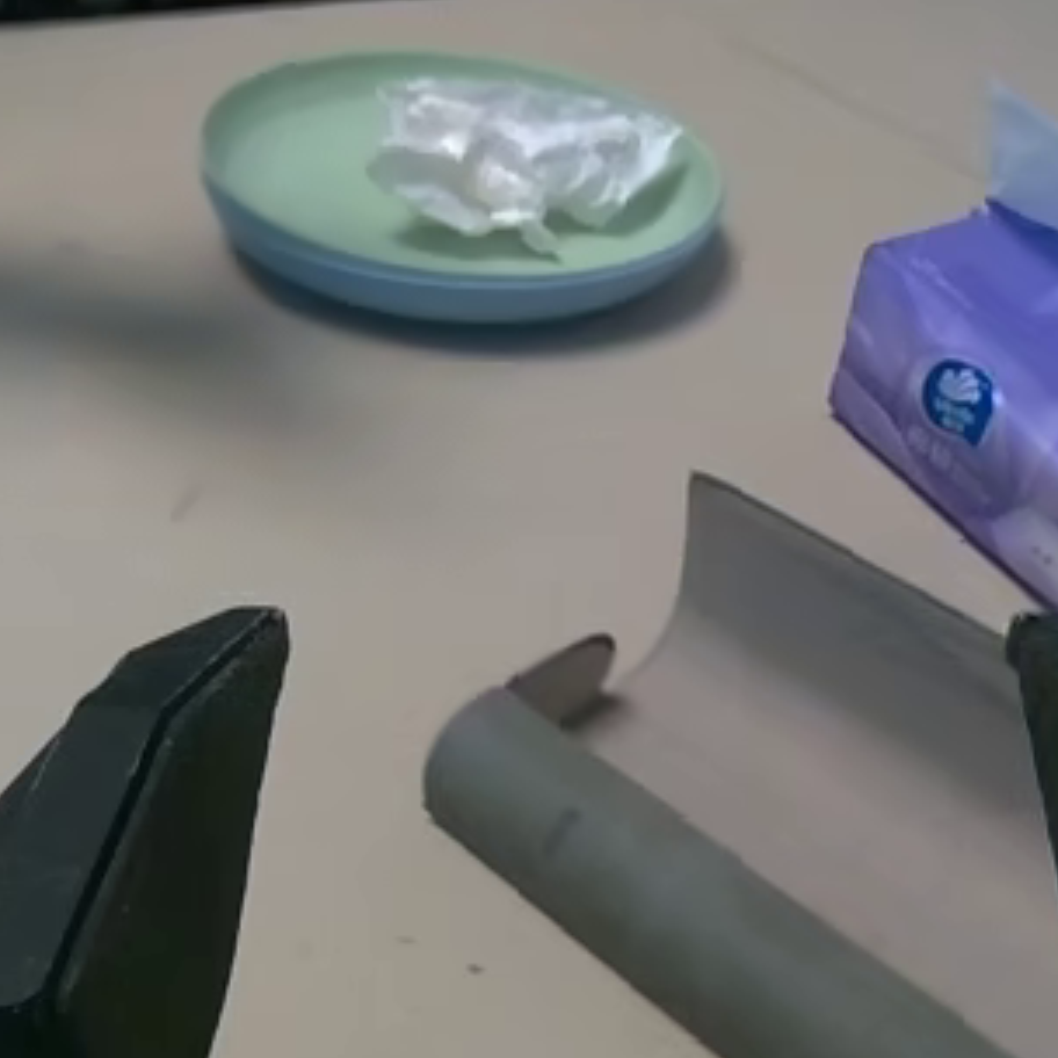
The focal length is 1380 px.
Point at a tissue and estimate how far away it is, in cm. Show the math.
Pixel: (485, 154)
Endpoints: (383, 142), (647, 186)
Apparent span = √((647 - 383)² + (186 - 142)²) = 268 px
True span ≈ 9.9 cm
Distance = focal length × true span / apparent span = 1380 × 9.9 / 268 = 51.0 cm
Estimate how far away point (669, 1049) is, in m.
0.25
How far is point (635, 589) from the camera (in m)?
0.35
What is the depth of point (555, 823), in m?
0.26
